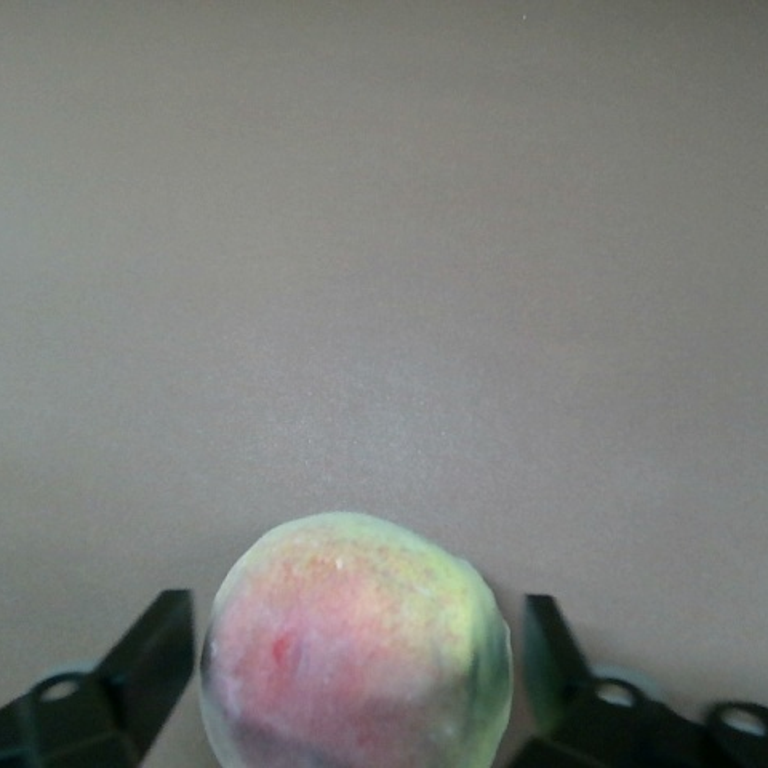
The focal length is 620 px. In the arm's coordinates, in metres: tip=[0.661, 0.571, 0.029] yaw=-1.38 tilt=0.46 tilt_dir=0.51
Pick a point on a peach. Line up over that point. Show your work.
Peach: pixel (354, 648)
Spot straight below the gripper: (363, 611)
Error right in the image ≈ 0.005 m
Error up in the image ≈ -0.006 m
Image right, in the arm's axes = (cos(yaw), sin(yaw)) = (cos(-1.38), sin(-1.38)) = (0.190, -0.982)
Image up, in the arm's axes = (-sin(yaw), cos(yaw)) = (0.982, 0.190)
Move = error right × image right + error up × image up = 0.005 × (0.190, -0.982) + (-0.006) × (0.982, 0.190) = (-0.005, -0.006) m
Target = tip + move = (0.661, 0.571) + (-0.005, -0.006) = (0.656, 0.565) m
Length of the move = √((-0.005)² + (-0.006)²) = 0.008 m
Lined up to begin with (within 0.02 m)? 0.008 < 0.02, so yes
